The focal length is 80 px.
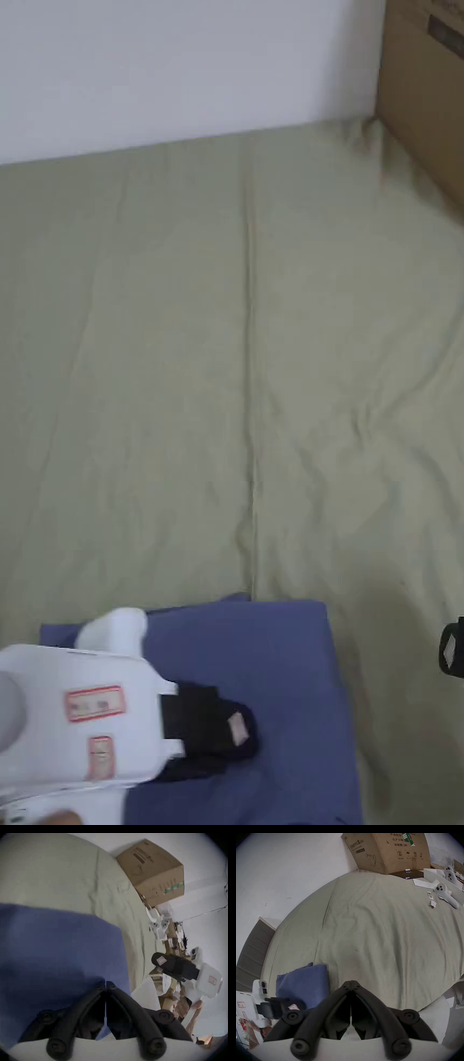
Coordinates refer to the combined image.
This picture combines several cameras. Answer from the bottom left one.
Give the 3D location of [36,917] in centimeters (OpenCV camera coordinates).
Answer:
(-10.4, -4.1, 7.6)

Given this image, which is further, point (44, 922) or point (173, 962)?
point (173, 962)

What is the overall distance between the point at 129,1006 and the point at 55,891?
195 millimetres

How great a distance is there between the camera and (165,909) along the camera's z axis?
103.2cm

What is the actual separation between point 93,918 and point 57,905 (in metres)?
0.07

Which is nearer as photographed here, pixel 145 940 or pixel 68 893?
pixel 68 893

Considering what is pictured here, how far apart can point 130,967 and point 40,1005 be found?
0.21 m

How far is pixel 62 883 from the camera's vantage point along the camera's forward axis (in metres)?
0.12

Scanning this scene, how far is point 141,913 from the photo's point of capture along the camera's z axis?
426 millimetres

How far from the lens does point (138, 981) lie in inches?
9.41

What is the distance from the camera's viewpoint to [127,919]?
27.2cm

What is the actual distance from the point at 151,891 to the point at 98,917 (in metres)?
0.79

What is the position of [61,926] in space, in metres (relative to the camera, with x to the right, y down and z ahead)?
(-0.076, -0.030, 0.105)

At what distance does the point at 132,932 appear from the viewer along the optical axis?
10.79 inches

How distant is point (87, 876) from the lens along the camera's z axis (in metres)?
0.18

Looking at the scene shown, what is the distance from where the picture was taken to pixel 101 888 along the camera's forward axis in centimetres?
21.0

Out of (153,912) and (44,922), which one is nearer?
(44,922)

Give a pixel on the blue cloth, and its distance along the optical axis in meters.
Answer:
(43, 943), 0.081 meters
